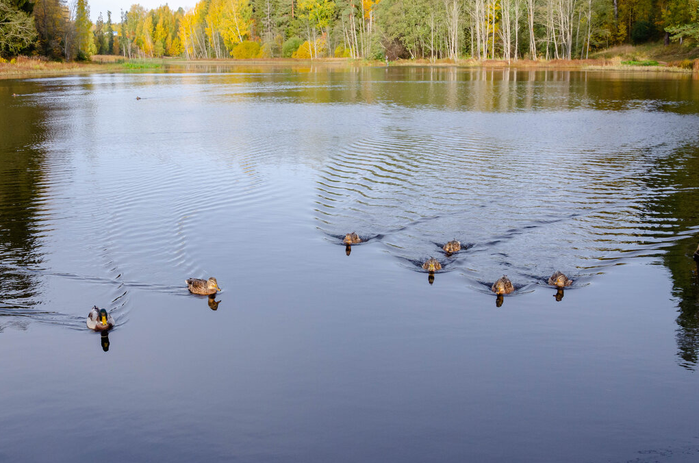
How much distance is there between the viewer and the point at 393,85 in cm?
5304

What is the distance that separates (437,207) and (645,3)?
77.2 m

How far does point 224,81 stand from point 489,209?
5356 centimetres

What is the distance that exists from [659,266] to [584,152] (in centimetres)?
1120

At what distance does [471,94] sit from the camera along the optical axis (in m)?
43.2

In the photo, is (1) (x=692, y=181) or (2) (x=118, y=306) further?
(1) (x=692, y=181)

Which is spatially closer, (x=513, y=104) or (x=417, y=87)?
(x=513, y=104)

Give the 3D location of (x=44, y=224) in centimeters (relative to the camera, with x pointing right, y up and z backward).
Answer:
(-665, 16, -1308)

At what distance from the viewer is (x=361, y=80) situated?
202ft

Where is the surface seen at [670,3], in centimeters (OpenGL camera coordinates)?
(3598, 2556, -6925)

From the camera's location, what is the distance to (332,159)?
20.4m

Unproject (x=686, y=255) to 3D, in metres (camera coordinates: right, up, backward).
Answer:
(6.35, -0.44, -11.78)

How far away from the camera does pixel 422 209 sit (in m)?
14.1

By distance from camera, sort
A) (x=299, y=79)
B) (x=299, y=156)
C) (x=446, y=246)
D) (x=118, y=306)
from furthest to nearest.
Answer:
(x=299, y=79), (x=299, y=156), (x=446, y=246), (x=118, y=306)

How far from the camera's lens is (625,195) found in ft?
52.1

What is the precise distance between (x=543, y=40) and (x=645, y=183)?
67304 millimetres

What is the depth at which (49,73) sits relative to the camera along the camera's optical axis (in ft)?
245

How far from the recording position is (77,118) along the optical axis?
31.4 m

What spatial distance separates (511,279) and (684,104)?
30174mm

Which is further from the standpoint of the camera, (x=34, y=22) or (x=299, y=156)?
(x=34, y=22)

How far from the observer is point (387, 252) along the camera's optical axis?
11.8 m

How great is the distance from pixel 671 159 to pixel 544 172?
5.16 meters

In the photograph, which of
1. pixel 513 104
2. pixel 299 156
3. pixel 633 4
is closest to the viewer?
pixel 299 156
